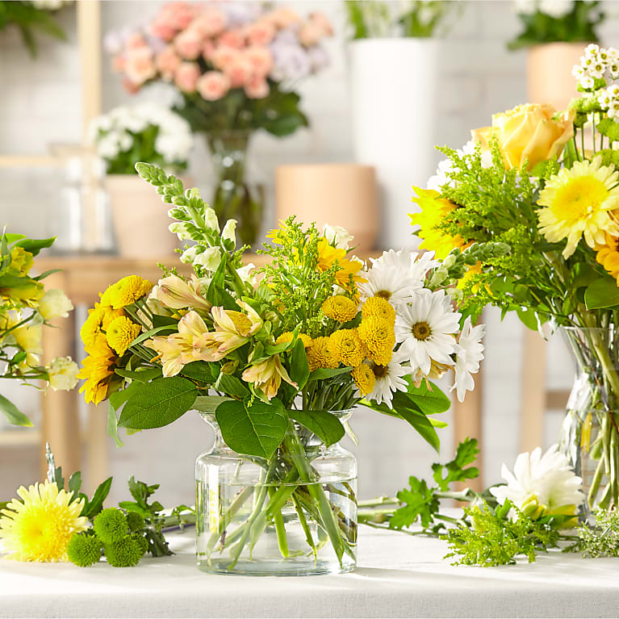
dist the flower arrangement located at (277, 354) to the white ceramic vase located at (395, 123)? Answer in a sentence. Answer: I get 3.6 feet.
Could a parallel gripper set to 0.1 feet close around the wooden table leg located at (60, 400)? Answer: nope
which one closer to camera, the white ceramic vase located at (395, 123) or the flower arrangement located at (277, 354)? Answer in a sentence. Answer: It's the flower arrangement.
